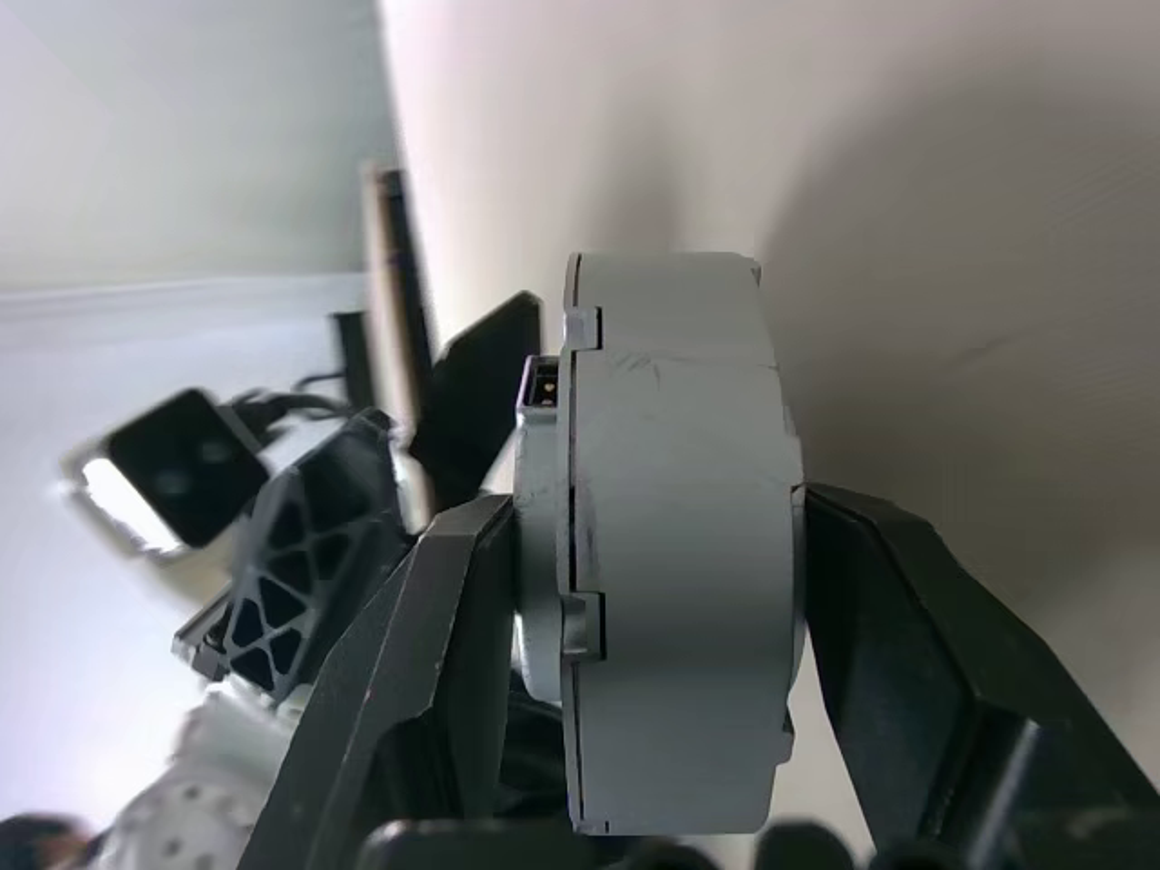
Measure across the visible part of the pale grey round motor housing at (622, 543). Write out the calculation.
True span ≈ 3.4 cm
Edge pixels: (521, 543), (803, 543)
Apparent span = 803 − 521 = 282 px
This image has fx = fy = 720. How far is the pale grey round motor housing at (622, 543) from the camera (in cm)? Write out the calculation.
Distance from the camera = focal length × true span / apparent span = 720 × 3.4 / 282 = 8.7 cm
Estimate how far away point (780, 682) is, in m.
0.08
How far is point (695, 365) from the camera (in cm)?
9.4
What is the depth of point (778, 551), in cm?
8.0
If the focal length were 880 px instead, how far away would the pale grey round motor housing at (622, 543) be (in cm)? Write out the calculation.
Distance from the camera = focal length × true span / apparent span = 880 × 3.4 / 282 = 10.6 cm
